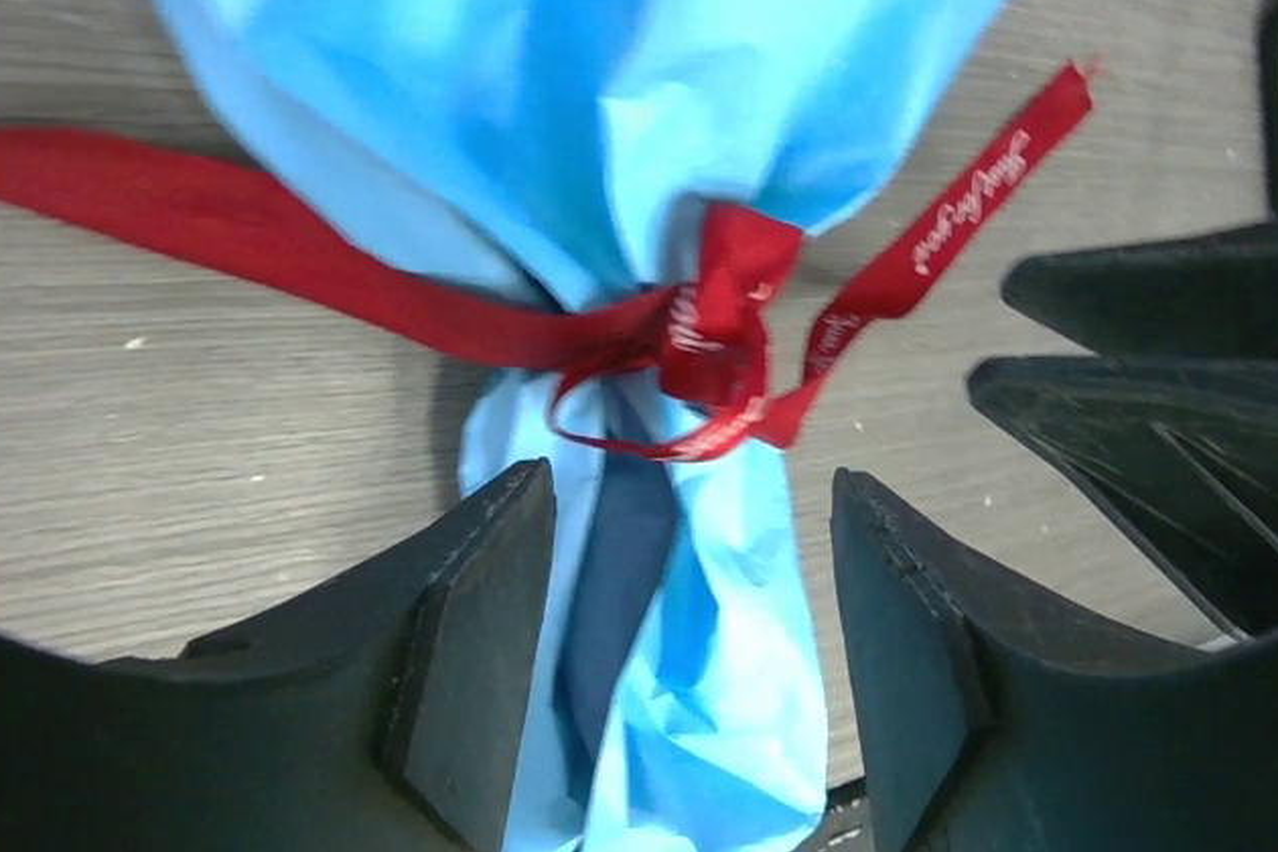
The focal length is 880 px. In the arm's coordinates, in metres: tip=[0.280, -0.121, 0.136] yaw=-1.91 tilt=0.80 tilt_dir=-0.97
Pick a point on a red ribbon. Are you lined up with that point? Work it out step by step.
Red ribbon: at (175, 203)
Spot straight below the gripper: (526, 377)
Gap right in the picture ≈ -0.068 m
Gap up in the picture ≈ 0.042 m
Picture right, in the arm's axes = (cos(yaw), sin(yaw)) = (cos(-1.91), sin(-1.91)) = (-0.333, -0.943)
Picture up, in the arm's axes = (-sin(yaw), cos(yaw)) = (0.943, -0.333)
Move = gap right * picture right + gap up * picture up = -0.068 * (-0.333, -0.943) + 0.042 * (0.943, -0.333) = (0.062, 0.050) m
New position = tip + move = (0.280, -0.121) + (0.062, 0.050) = (0.342, -0.071) m
Distance to move = sqrt(0.062^2 + 0.050^2) = 0.080 m
Lined up (within 0.02 m)? 0.080 >= 0.02, so no
